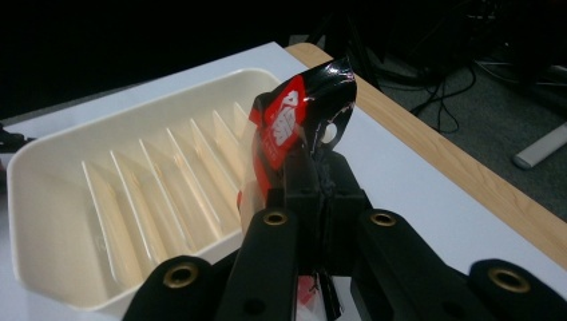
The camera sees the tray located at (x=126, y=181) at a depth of 27.2 cm.
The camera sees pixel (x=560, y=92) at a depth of 139.5 cm.
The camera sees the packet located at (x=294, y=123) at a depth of 11.6 cm.
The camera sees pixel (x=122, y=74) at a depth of 125.8 cm.
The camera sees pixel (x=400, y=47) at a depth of 138.0 cm.
